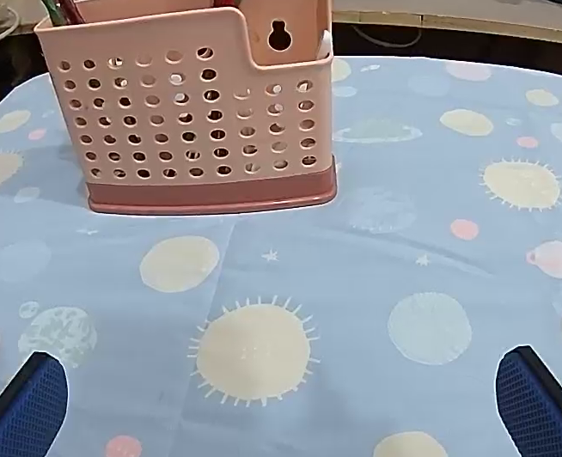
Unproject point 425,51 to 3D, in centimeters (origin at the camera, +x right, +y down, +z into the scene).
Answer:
(17.9, -21.9, 61.7)

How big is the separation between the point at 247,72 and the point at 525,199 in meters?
0.219

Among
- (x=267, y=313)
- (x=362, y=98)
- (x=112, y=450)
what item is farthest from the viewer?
(x=362, y=98)

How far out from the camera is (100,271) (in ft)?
1.109

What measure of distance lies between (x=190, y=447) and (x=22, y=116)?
0.422 m

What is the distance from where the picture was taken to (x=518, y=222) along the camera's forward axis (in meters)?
0.344

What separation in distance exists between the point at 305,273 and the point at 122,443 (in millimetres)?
147

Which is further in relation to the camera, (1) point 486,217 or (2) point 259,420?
(1) point 486,217

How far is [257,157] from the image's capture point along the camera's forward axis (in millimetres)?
350

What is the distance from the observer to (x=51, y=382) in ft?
0.317

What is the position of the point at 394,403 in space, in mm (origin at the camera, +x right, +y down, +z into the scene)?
(57, 89, 255)

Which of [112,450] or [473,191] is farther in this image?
[473,191]

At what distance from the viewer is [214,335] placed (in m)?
0.296

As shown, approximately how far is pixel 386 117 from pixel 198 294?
240 millimetres

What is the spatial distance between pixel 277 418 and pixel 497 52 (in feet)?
1.802

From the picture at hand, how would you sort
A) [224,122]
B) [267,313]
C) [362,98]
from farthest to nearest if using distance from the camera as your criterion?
[362,98], [224,122], [267,313]

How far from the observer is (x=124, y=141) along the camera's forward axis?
343 millimetres

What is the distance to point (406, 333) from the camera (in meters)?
0.285

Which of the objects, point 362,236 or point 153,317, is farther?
point 362,236

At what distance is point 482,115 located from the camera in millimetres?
454

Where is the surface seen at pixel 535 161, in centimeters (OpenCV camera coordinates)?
(20.7, -5.3, 39.6)

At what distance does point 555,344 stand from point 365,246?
13.4cm

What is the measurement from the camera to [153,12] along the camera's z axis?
338 mm
